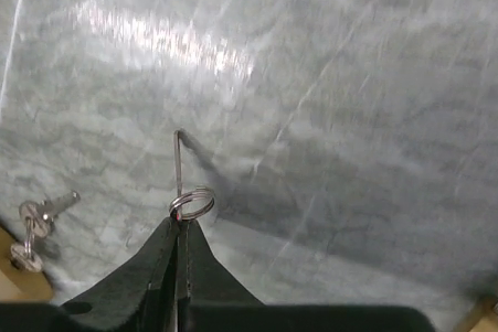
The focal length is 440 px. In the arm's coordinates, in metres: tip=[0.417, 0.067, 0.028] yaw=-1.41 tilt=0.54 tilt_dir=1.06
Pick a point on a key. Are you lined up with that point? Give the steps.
Key: pixel (179, 170)
Where the gripper would land: (194, 209)
Offset right in the picture ≈ -0.007 m
Offset up in the picture ≈ 0.013 m
Picture right, in the arm's axes = (cos(yaw), sin(yaw)) = (cos(-1.41), sin(-1.41)) = (0.160, -0.987)
Picture up, in the arm's axes = (-sin(yaw), cos(yaw)) = (0.987, 0.160)
Move = offset right × picture right + offset up × picture up = -0.007 × (0.160, -0.987) + 0.013 × (0.987, 0.160) = (0.012, 0.009) m
New position = tip + move = (0.417, 0.067) + (0.012, 0.009) = (0.429, 0.076) m
Length of the move = √(0.012² + 0.009²) = 0.015 m
Lined up (within 0.02 m)? 0.015 < 0.02, so yes
